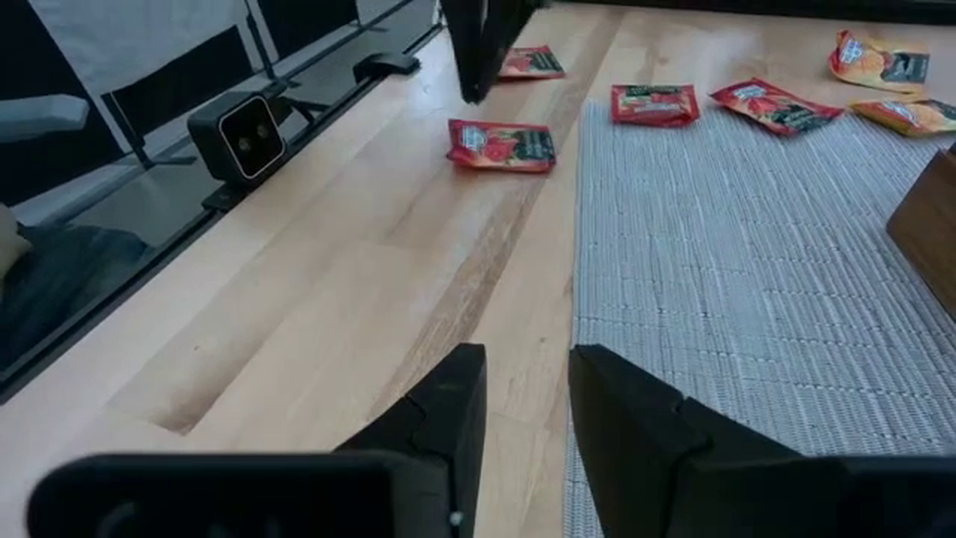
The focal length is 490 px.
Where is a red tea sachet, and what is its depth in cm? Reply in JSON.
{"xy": [646, 105], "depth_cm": 37.4}
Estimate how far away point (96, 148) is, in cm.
180.7
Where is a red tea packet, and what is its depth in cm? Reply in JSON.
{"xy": [784, 112], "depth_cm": 35.8}
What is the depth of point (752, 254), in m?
0.264
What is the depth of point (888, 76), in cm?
39.3
